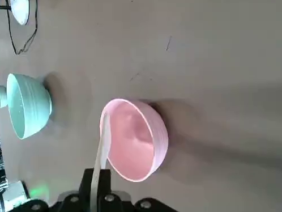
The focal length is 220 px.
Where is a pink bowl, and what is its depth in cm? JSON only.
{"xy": [134, 139], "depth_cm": 35.8}
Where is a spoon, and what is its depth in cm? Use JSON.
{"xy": [101, 160], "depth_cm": 15.9}
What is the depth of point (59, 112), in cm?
64.1
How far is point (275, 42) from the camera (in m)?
0.200
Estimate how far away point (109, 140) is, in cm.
19.2
